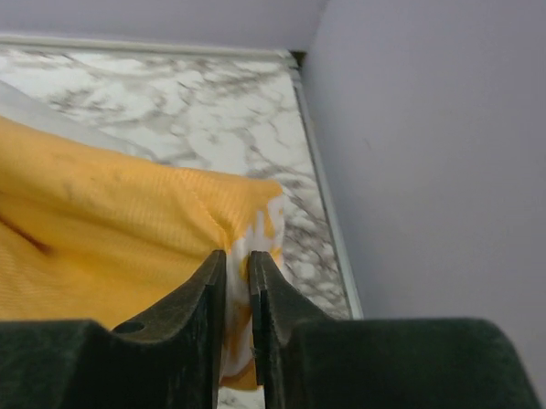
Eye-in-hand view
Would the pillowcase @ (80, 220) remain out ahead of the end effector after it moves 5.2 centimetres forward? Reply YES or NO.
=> NO
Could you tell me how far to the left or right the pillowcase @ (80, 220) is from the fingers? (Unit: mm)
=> 72 millimetres to the left
